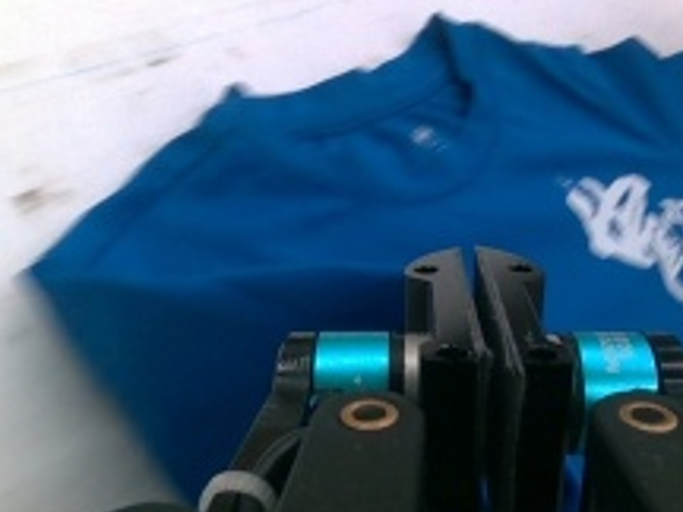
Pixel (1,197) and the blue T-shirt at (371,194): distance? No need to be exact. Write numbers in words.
twelve centimetres

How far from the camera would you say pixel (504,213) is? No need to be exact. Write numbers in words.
twenty-seven centimetres

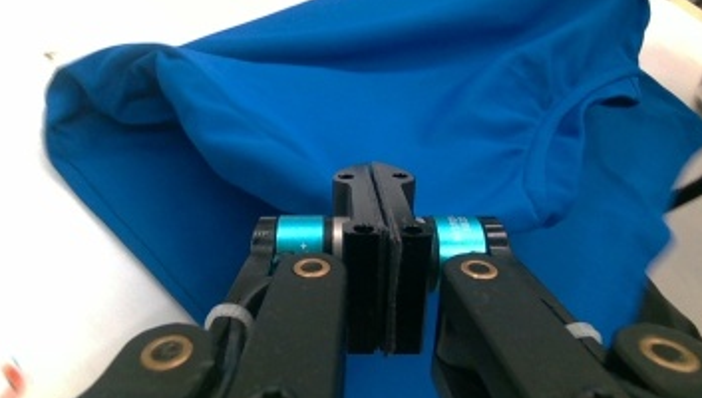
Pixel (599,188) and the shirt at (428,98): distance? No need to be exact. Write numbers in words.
eleven centimetres

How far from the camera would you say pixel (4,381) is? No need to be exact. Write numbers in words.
twelve centimetres

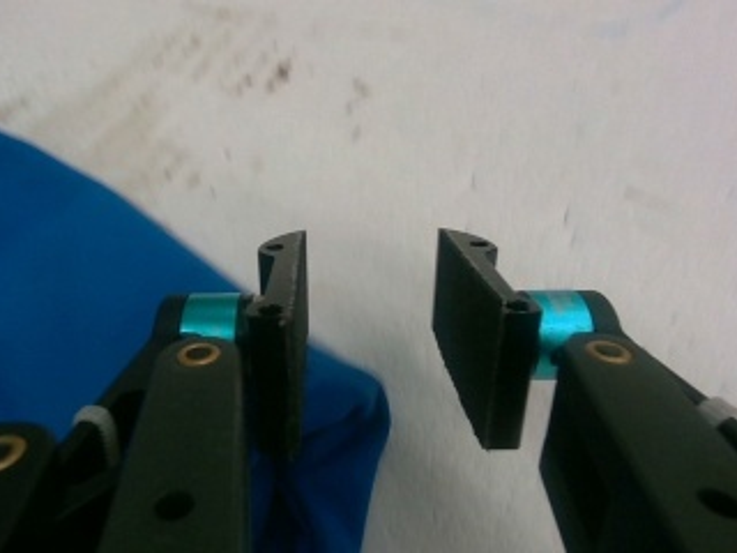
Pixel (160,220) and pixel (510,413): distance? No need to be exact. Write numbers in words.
twelve centimetres

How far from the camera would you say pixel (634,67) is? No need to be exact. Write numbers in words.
seventeen centimetres

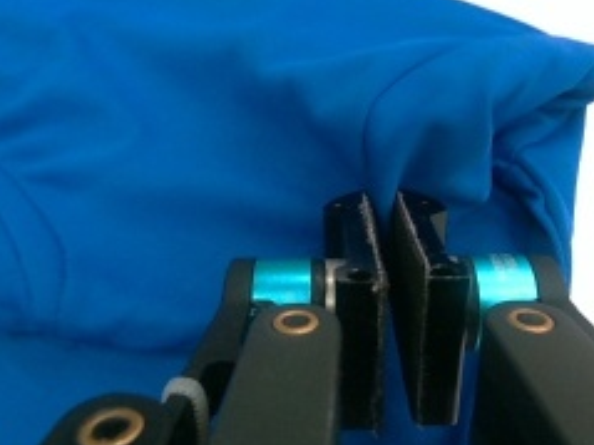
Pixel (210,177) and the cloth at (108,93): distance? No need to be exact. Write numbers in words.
four centimetres

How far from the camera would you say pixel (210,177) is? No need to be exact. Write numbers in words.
thirteen centimetres

